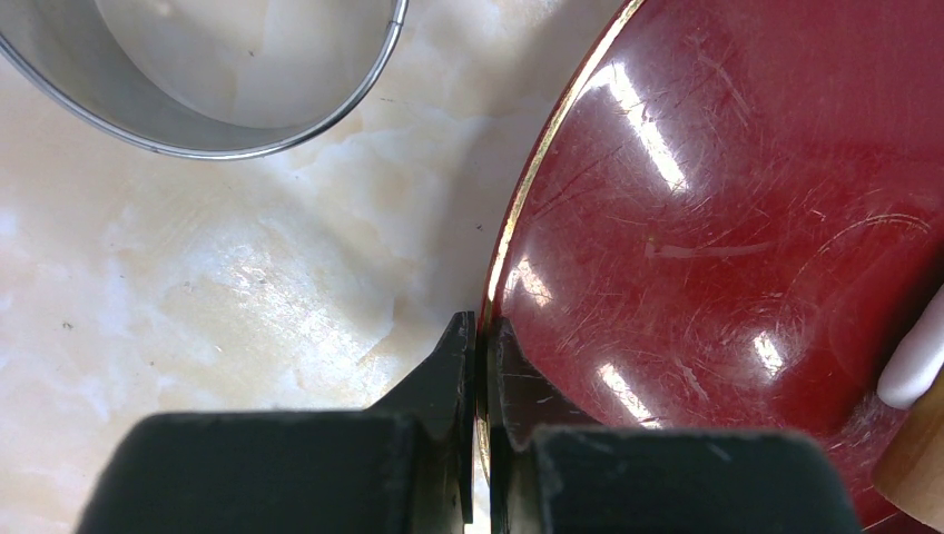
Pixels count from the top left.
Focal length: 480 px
What's the distance between the gripper's fingertips and the red plate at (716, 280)?
Answer: about 3.1 inches
